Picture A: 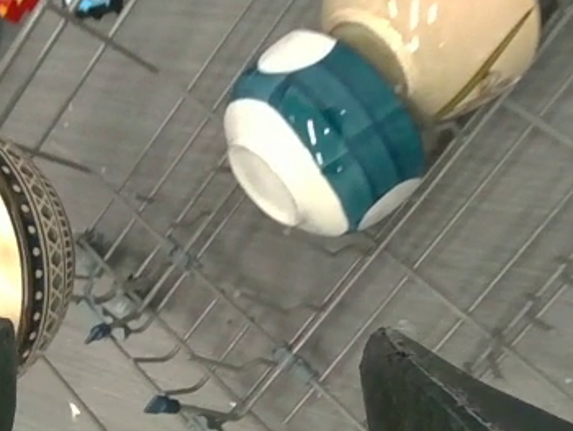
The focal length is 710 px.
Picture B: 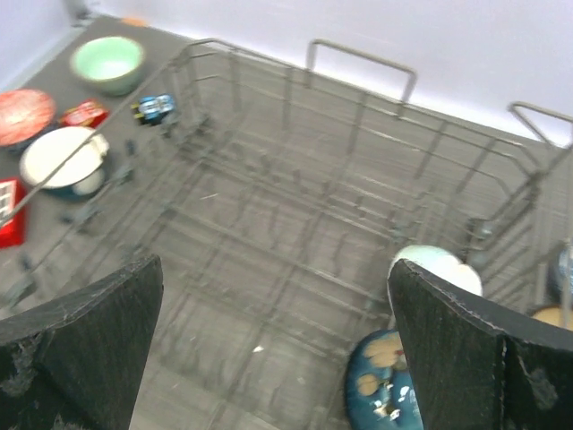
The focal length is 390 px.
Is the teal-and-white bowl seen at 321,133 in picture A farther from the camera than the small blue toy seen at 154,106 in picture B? No
